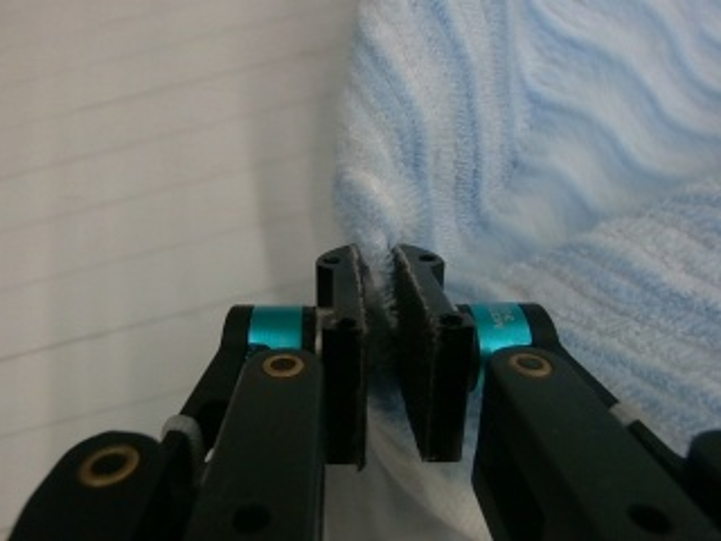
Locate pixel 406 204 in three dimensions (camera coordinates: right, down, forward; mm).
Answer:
(12, -17, 128)

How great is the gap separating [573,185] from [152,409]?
14.6 centimetres

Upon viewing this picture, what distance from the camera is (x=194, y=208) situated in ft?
0.562

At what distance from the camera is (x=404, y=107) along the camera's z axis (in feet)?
0.447

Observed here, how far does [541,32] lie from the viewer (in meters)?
0.170

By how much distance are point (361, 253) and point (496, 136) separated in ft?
0.226

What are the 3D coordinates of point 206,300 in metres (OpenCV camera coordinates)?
(-0.050, 0.010, 0.156)

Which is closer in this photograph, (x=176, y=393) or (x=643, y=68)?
(x=176, y=393)

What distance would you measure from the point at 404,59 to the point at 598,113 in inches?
2.91

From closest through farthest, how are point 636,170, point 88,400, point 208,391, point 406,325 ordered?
point 208,391 → point 406,325 → point 88,400 → point 636,170

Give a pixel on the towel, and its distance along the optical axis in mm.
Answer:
(577, 170), 160 mm

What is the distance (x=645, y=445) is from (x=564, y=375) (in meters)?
0.013

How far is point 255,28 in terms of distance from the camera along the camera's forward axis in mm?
210

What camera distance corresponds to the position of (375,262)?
112 millimetres

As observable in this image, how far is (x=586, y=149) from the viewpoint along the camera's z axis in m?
0.165

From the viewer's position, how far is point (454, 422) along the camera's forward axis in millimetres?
82

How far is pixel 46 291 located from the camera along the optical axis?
15.8 cm

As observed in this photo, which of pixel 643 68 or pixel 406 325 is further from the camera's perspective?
pixel 643 68
